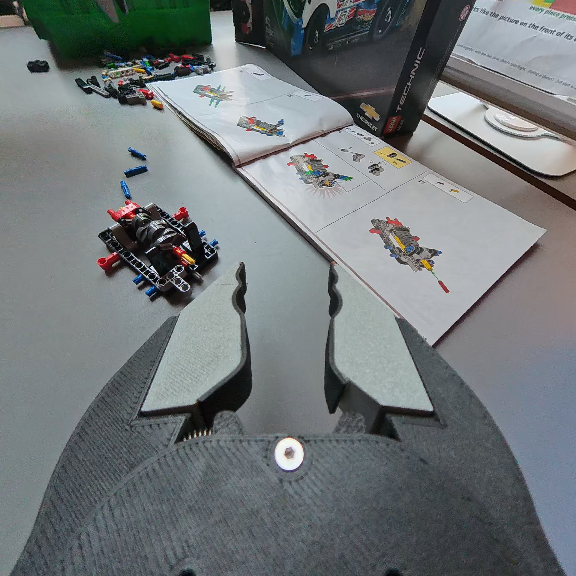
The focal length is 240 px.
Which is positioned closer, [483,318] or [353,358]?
[353,358]

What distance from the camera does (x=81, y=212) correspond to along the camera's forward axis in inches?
9.16

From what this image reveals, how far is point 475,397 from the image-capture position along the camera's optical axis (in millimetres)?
65

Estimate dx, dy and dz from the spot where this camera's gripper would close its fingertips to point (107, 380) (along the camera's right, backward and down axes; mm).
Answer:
(-117, -4, 74)

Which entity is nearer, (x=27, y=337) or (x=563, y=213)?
(x=27, y=337)

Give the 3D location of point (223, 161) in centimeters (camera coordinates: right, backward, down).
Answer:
(-7.6, -28.7, -15.0)

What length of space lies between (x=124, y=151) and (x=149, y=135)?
0.140 feet

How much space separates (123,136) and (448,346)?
0.418 meters

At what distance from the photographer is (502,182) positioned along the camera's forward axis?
29.4 cm

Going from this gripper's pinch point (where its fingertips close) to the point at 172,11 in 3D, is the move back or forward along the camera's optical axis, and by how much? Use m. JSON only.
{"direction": "forward", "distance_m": 0.277}

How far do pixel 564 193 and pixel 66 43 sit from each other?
2.498ft

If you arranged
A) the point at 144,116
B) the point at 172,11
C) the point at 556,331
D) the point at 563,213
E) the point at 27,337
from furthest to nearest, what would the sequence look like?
the point at 172,11, the point at 144,116, the point at 563,213, the point at 556,331, the point at 27,337

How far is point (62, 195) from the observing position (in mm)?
243

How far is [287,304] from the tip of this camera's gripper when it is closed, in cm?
4.8

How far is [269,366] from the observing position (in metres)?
0.167

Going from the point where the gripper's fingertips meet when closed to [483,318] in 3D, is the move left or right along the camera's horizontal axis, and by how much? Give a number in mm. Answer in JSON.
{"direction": "right", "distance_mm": 157}

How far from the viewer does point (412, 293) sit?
199 millimetres

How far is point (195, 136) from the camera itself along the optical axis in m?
0.312

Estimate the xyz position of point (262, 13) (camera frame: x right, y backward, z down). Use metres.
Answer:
(-0.048, -0.460, -0.522)

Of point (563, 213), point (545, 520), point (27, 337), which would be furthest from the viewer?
point (563, 213)

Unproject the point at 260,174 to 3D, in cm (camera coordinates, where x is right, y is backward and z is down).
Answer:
(-3.1, -27.2, -12.7)

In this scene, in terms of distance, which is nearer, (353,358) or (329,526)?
(329,526)

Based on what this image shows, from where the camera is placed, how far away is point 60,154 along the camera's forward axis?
0.278 m

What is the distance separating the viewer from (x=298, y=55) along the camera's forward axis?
41.5cm

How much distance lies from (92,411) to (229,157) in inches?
10.86

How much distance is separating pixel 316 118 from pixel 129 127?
0.808ft

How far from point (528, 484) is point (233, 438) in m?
0.191
